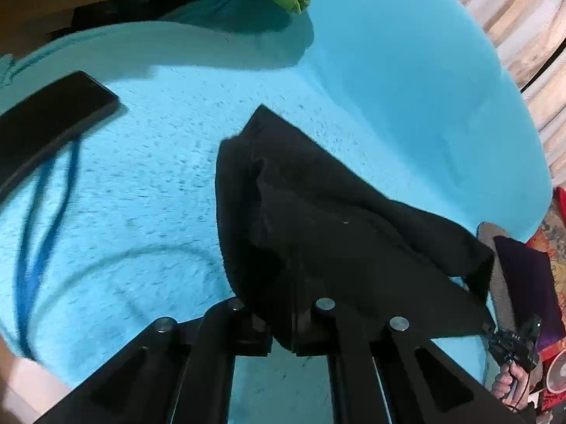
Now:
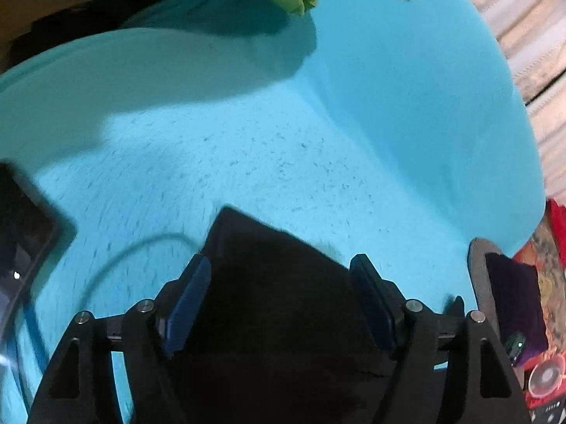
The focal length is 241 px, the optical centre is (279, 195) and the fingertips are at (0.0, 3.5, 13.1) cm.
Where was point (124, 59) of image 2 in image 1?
[163, 38]
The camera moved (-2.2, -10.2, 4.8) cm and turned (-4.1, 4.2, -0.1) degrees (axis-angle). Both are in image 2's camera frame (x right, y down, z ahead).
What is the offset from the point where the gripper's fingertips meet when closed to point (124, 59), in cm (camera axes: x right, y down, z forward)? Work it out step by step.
Same point in image 1: (163, 38)
Lens distortion: too large to triangulate
Depth by eye ≈ 18.7 cm
Right of the camera ≈ -16.5 cm
Down from the camera ≈ -14.5 cm
From the fingertips = (right, down, depth) - fingertips = (-16.5, -14.5, 18.7) - (0.0, 3.5, 13.1) = (-16.5, -18.0, 5.6) cm
Between the fingers? no
